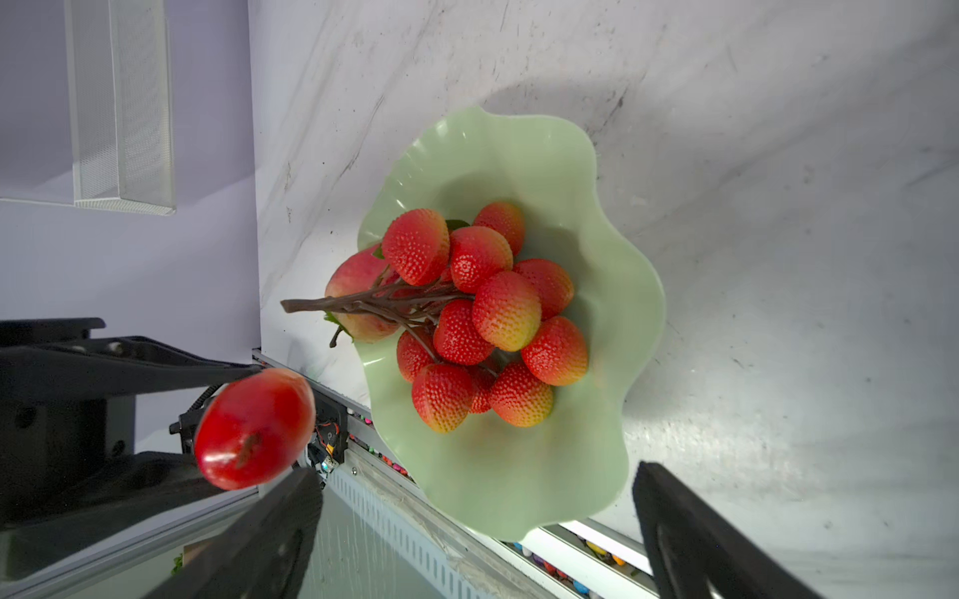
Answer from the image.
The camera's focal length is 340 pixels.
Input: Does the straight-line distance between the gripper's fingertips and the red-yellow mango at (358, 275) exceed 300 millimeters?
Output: No.
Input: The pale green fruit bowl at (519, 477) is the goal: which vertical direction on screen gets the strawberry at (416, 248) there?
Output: Down.
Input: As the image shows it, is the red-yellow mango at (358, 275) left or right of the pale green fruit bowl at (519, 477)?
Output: Left.
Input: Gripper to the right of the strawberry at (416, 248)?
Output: Yes.
